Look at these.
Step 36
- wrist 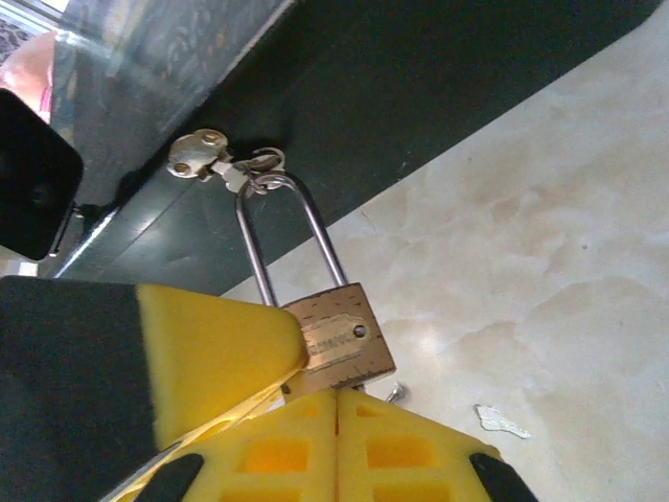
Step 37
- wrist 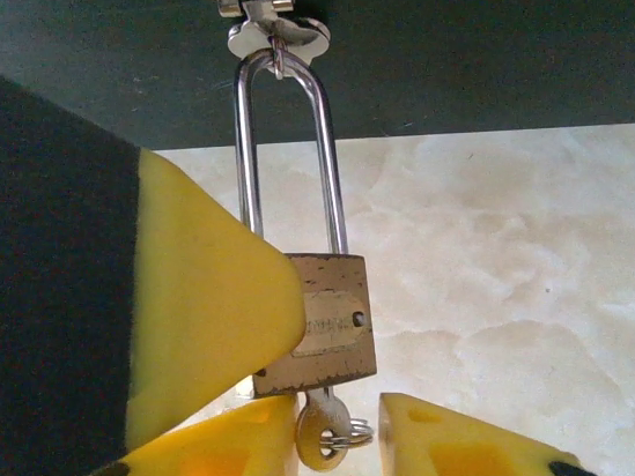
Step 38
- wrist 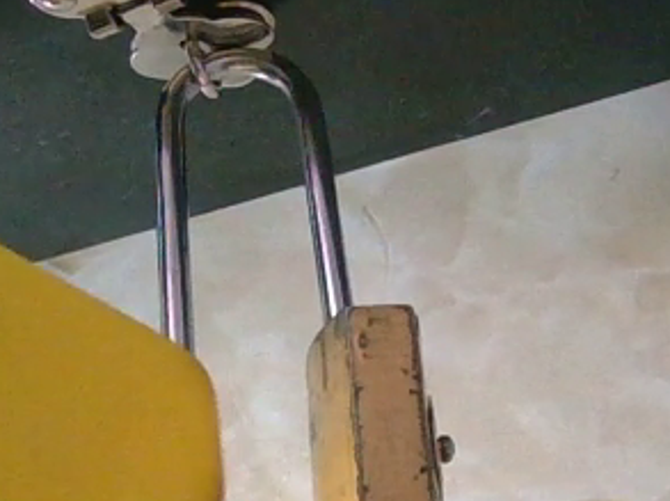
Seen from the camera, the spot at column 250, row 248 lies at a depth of 19.3 cm.
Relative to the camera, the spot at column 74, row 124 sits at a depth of 15.9 cm.
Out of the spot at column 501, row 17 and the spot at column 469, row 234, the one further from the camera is the spot at column 469, row 234.
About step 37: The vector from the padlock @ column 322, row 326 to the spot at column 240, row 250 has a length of 3.0 cm.
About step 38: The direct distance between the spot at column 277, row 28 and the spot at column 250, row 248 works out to 6.6 cm.
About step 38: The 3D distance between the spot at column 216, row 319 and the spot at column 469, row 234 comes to 5.8 cm.
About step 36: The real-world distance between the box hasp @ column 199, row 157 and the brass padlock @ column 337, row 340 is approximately 6.6 cm.
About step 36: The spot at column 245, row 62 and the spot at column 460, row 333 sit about 10.5 cm from each other.
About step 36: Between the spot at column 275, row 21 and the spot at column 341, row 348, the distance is 7.7 cm.
